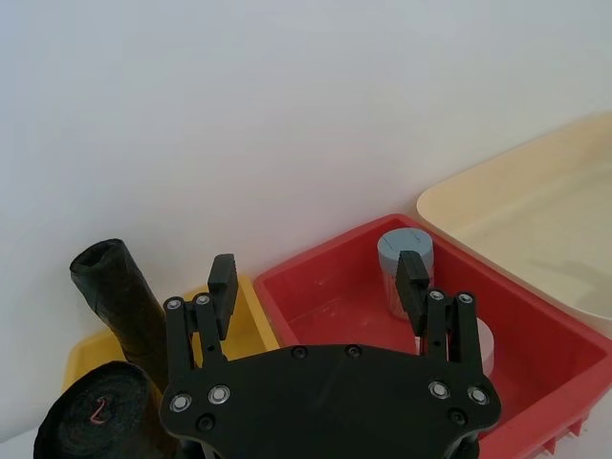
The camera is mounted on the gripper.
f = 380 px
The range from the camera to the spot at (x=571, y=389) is 21 cm.
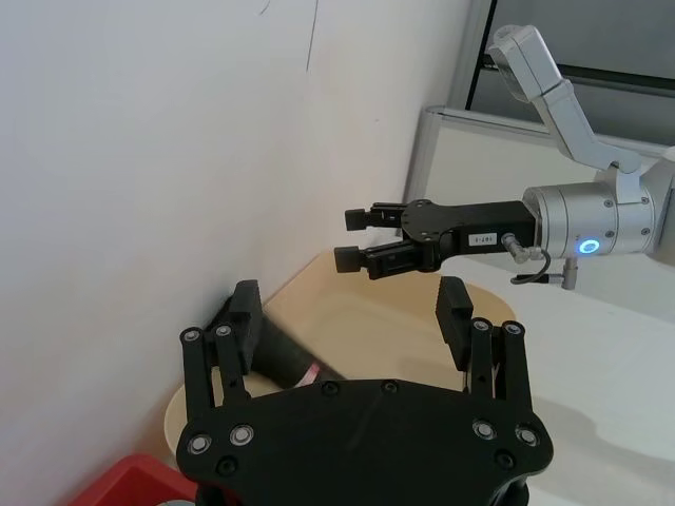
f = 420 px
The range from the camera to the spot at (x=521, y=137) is 70 cm.
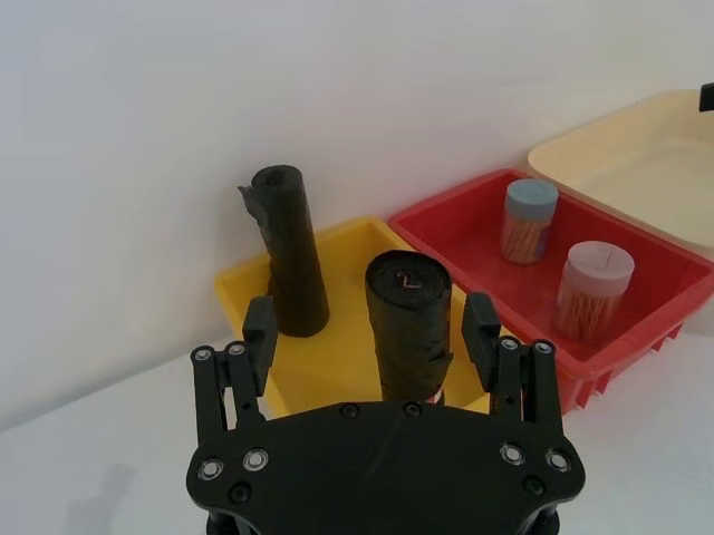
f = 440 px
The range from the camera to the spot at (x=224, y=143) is 34 cm.
